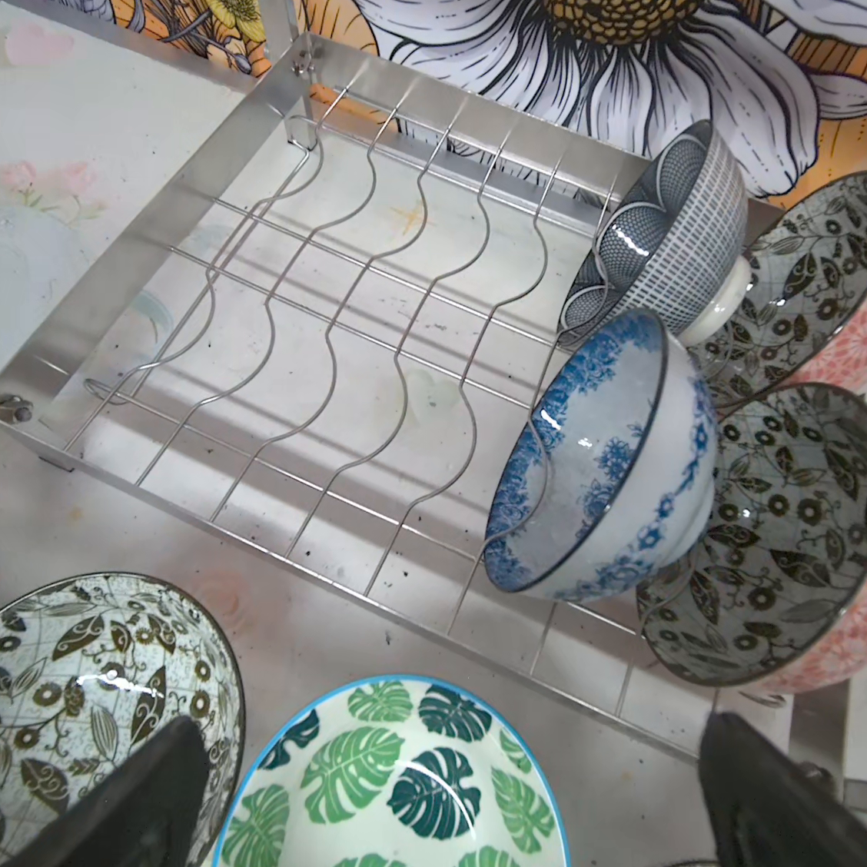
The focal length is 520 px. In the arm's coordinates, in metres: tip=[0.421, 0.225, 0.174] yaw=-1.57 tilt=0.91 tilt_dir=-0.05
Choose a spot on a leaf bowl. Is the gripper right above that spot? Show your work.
Leaf bowl: pixel (399, 788)
Going straight down, the gripper lands at: (427, 724)
Gap right in the image ≈ -0.011 m
Gap up in the image ≈ -0.024 m
Image right, in the arm's axes = (cos(yaw), sin(yaw)) = (cos(-1.57), sin(-1.57)) = (0.001, -1.000)
Image up, in the arm's axes = (-sin(yaw), cos(yaw)) = (1.000, 0.001)
Move = gap right * image right + gap up * image up = -0.011 * (0.001, -1.000) + (-0.024) * (1.000, 0.001) = (-0.024, 0.011) m
Target = tip + move = (0.421, 0.225) + (-0.024, 0.011) = (0.397, 0.236) m
Length of the move = sqrt((-0.024)^2 + 0.011^2) = 0.026 m
Lined up (within 0.02 m)? 0.026 >= 0.02, so no
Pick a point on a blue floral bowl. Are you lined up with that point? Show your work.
Blue floral bowl: pixel (634, 484)
Going straight down, the gripper lands at: (427, 724)
Gap right in the image ≈ 0.058 m
Gap up in the image ≈ 0.061 m
Image right, in the arm's axes = (cos(yaw), sin(yaw)) = (cos(-1.57), sin(-1.57)) = (0.001, -1.000)
Image up, in the arm's axes = (-sin(yaw), cos(yaw)) = (1.000, 0.001)
Move = gap right * image right + gap up * image up = 0.058 * (0.001, -1.000) + 0.061 * (1.000, 0.001) = (0.061, -0.058) m
Target = tip + move = (0.421, 0.225) + (0.061, -0.058) = (0.482, 0.167) m
Length of the move = sqrt(0.061^2 + (-0.058)^2) = 0.084 m
Lined up (within 0.02 m)? 0.084 >= 0.02, so no
